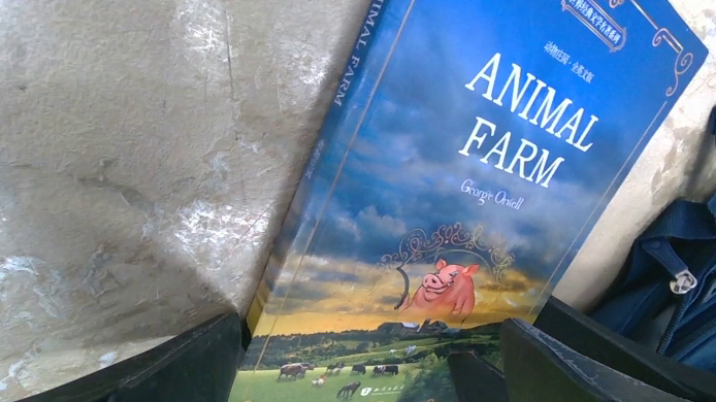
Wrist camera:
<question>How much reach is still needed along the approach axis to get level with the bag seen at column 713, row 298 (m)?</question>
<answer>Approx. 0.085 m</answer>
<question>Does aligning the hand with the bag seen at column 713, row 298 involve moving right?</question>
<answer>Yes</answer>
